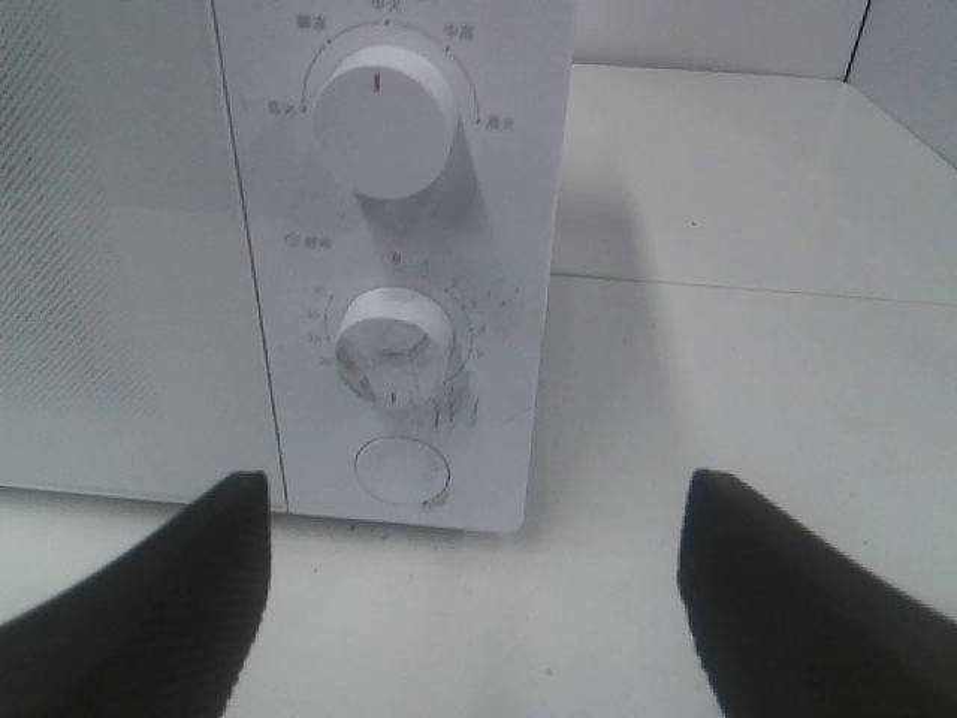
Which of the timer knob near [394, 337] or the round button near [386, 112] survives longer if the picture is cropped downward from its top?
the timer knob
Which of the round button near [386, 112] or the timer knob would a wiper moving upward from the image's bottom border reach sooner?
the timer knob
